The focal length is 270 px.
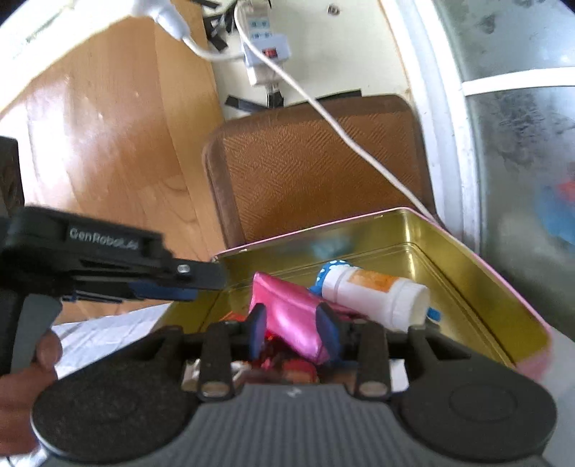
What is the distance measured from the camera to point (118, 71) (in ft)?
0.976

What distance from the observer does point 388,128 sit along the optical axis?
0.385m

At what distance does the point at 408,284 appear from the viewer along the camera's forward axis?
21.8 cm

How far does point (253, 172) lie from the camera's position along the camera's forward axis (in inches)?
15.12

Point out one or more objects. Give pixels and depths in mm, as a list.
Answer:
- white power strip (267,51): 291 mm

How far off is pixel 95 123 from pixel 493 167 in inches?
25.89

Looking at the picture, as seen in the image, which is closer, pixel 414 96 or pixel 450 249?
pixel 450 249

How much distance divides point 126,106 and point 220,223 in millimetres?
258

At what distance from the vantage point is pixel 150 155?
0.360m

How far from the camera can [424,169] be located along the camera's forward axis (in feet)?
1.380

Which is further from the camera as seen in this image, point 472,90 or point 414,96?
point 414,96

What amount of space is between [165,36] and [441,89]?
467 mm

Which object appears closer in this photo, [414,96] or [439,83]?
[439,83]

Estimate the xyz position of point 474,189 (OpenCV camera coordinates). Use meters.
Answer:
(0.311, -0.101, 0.378)

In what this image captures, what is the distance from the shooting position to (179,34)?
0.799 ft

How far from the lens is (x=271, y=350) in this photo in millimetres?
218

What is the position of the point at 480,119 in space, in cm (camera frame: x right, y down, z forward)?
(29.6, -20.5, 31.1)

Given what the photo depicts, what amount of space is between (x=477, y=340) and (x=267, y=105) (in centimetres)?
41.5
